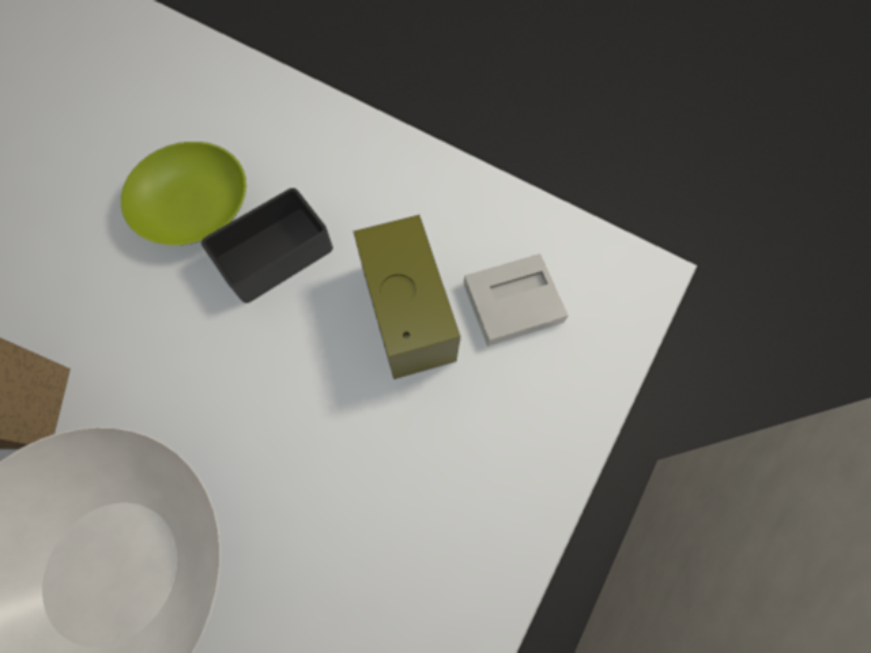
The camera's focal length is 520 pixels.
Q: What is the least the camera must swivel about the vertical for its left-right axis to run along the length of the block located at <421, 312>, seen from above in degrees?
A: 73°
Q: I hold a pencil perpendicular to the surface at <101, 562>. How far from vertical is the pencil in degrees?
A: 0°
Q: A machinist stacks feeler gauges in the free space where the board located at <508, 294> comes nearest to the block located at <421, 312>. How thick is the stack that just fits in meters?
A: 0.034 meters
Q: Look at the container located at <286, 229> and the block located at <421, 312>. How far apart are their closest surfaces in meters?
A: 0.040 meters
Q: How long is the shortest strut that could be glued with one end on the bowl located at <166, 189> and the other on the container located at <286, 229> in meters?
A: 0.006 meters
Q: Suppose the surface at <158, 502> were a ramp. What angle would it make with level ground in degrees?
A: 39°
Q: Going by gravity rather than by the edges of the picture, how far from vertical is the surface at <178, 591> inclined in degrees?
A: 51°
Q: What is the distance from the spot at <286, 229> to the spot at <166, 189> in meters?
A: 0.151 meters
